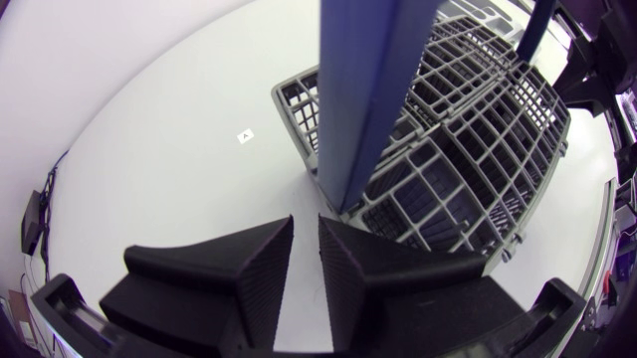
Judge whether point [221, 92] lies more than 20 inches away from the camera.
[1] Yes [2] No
2
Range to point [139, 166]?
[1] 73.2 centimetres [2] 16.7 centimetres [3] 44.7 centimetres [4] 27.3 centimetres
4
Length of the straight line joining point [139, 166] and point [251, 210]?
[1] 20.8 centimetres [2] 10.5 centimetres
1
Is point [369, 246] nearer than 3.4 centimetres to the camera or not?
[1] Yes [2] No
2
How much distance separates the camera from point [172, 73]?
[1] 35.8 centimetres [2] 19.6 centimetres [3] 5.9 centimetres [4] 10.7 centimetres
1
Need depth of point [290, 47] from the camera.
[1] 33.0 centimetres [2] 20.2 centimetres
1
